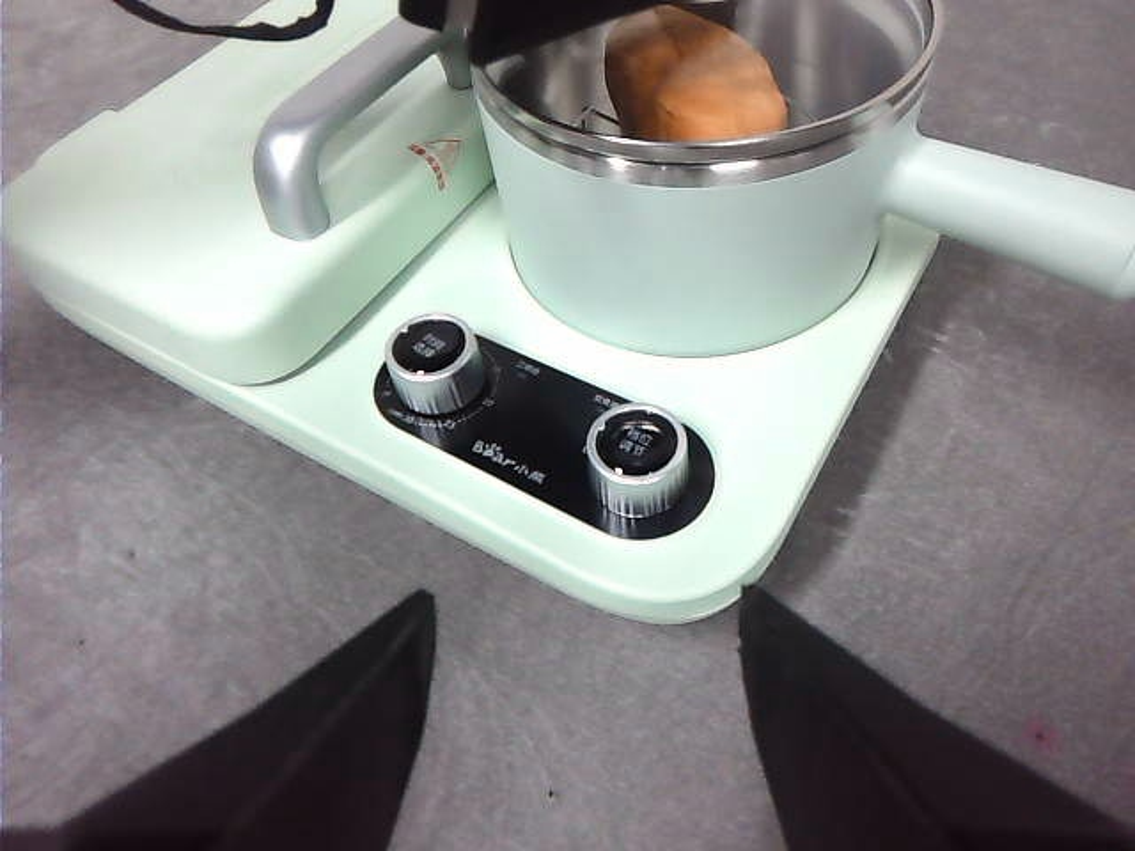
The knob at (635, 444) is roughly 3 cm across.
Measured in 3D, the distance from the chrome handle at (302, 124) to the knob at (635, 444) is 17 cm.
